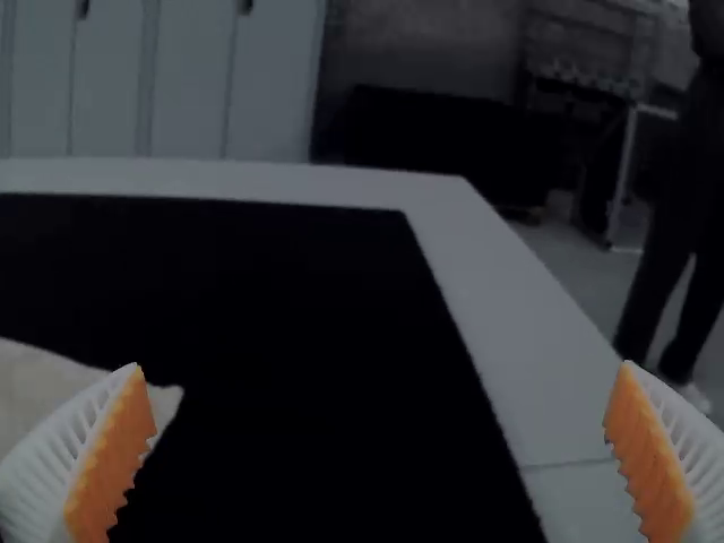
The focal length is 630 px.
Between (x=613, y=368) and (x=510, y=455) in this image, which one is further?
(x=613, y=368)

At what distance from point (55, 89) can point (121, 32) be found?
528mm

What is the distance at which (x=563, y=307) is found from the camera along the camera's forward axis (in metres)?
0.729

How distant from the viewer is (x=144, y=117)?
3.219 meters

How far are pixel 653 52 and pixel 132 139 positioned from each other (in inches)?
139.15

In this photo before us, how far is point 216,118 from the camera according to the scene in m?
3.295

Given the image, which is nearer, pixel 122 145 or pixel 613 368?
pixel 613 368

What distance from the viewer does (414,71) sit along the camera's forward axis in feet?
12.312

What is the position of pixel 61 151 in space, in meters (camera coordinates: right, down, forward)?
(-1.835, -0.786, 3.220)

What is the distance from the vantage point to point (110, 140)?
3.252 m

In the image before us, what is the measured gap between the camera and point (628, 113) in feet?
9.475

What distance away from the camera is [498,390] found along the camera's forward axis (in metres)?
0.550

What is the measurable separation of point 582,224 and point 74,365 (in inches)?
128.89

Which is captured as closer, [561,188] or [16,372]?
[16,372]

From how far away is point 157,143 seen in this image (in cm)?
330.4

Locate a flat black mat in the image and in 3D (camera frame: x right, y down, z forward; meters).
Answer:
(295, 329), at (-0.068, 0.043, 0.573)

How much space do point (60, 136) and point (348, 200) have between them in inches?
116.13

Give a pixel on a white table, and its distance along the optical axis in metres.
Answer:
(487, 329), 0.651 metres

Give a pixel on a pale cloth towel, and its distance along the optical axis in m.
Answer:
[32, 379], 0.423 m

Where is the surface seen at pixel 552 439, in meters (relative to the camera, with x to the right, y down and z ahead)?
(0.153, 0.131, 0.492)
